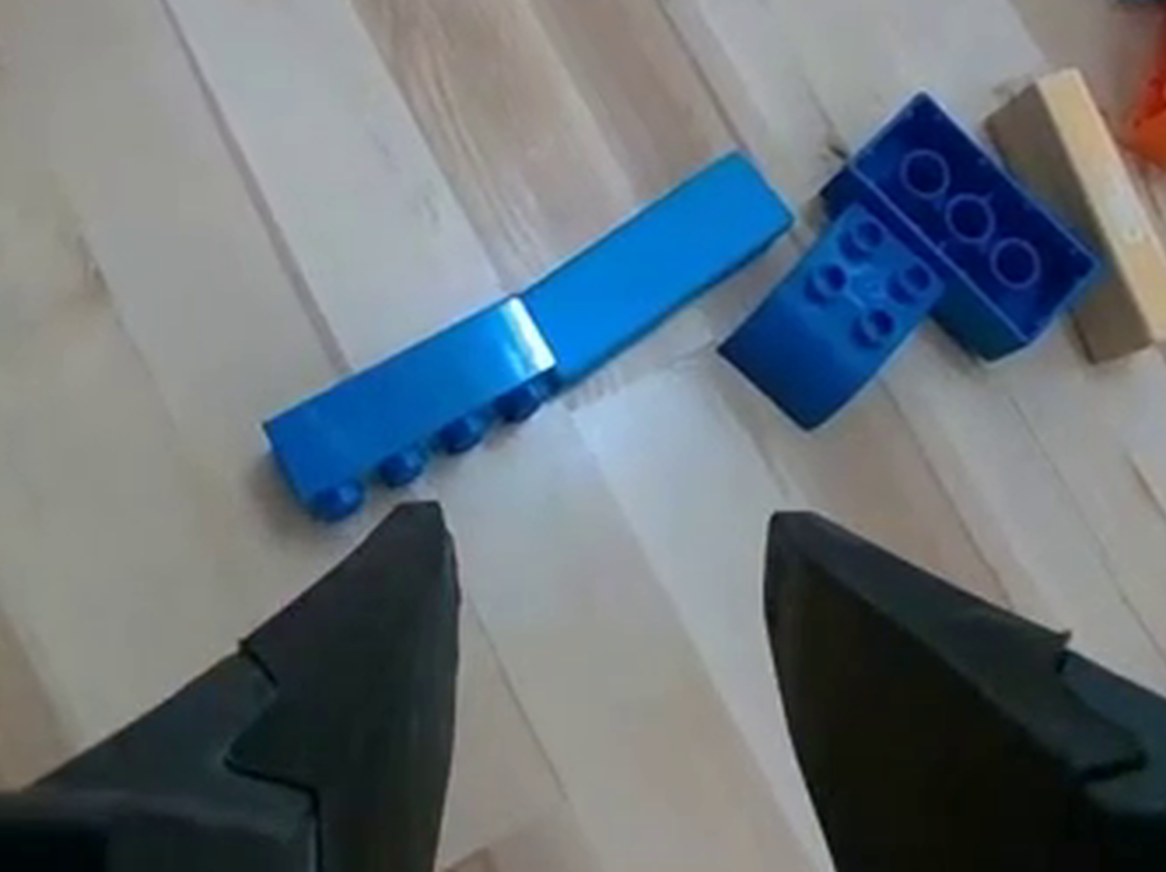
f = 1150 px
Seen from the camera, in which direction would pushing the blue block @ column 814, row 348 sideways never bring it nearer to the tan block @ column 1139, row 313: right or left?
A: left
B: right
A

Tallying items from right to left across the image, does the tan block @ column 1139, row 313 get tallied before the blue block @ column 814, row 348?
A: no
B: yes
B

